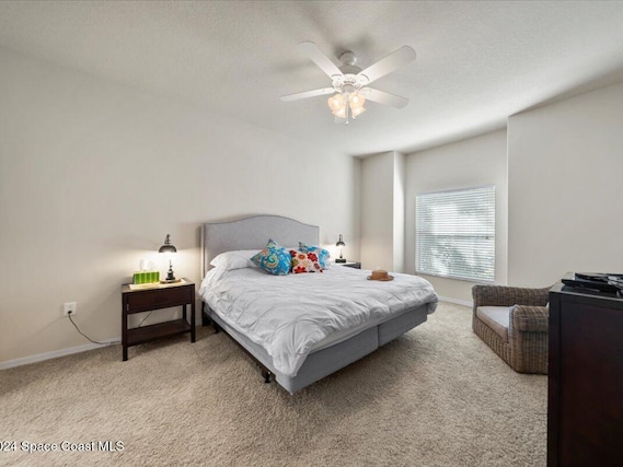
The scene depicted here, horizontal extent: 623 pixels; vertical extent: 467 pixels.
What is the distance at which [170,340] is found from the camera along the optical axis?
9.28ft

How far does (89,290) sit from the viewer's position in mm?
2675

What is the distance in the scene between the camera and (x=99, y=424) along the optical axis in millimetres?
1662

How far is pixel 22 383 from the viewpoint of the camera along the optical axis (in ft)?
6.91

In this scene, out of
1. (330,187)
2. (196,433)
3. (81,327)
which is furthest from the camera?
(330,187)

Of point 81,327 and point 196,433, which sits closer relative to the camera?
point 196,433

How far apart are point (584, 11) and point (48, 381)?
4.77 meters

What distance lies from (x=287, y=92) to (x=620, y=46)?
290 centimetres

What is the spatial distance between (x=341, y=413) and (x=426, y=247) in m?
3.62

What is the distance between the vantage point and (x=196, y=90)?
286cm

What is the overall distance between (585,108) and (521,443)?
10.9 ft

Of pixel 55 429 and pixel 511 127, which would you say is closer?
pixel 55 429

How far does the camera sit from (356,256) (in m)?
5.20

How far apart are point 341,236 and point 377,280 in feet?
6.91

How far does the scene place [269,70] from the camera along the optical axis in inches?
95.2

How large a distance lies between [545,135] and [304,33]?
2978mm

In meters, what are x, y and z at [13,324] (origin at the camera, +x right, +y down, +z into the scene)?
(-2.58, 0.79, 2.38)

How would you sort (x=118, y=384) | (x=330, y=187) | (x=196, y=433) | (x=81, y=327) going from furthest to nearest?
1. (x=330, y=187)
2. (x=81, y=327)
3. (x=118, y=384)
4. (x=196, y=433)

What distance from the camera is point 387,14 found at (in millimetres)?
1734

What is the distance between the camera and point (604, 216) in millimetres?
2450

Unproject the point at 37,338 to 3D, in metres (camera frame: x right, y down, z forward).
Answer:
(-2.47, 0.95, 2.46)

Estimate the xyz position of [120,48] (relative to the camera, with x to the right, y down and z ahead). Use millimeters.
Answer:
(-1599, -1570, 2253)
